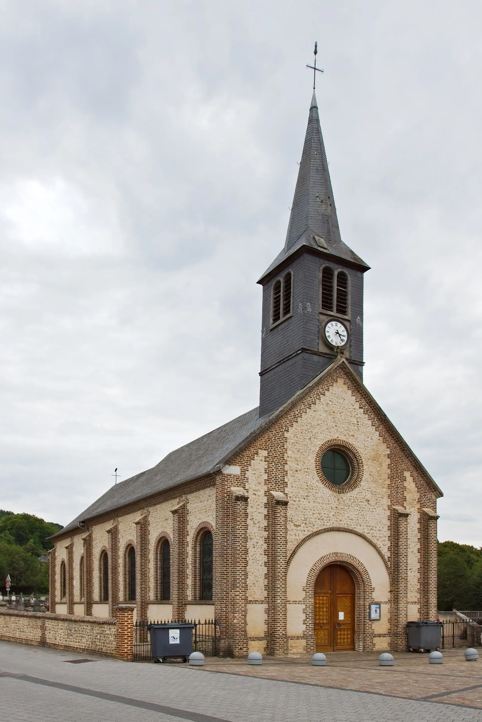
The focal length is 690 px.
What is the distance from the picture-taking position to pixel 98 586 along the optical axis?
33.7 meters

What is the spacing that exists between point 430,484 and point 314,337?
6.96 m

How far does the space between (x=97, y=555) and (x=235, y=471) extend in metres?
16.7

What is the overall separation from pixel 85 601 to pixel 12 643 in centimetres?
1101

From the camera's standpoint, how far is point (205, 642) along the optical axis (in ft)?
65.8

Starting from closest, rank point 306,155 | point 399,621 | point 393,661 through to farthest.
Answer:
point 393,661
point 399,621
point 306,155

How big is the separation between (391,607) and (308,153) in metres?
18.2

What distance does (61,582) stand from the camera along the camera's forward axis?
41.4m

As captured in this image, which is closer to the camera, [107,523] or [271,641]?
[271,641]

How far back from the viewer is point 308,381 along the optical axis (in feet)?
77.1

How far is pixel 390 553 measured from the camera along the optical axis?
77.4 ft

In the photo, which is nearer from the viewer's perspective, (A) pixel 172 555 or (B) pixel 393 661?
(B) pixel 393 661

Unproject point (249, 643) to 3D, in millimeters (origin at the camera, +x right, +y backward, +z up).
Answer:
(237, -19868, -8167)

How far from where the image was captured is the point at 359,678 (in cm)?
1464

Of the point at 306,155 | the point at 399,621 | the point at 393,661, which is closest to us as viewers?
the point at 393,661

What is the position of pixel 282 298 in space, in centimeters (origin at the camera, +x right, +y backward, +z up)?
(158, -2617, 238)

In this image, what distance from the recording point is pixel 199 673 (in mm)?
15300

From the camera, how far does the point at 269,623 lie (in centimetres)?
2045

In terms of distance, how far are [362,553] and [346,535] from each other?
908 millimetres

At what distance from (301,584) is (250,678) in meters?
7.17

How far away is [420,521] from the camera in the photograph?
24.8 meters

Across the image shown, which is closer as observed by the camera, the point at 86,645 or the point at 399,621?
the point at 86,645

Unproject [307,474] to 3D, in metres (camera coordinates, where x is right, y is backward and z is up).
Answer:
(2.16, -22.34, -3.67)
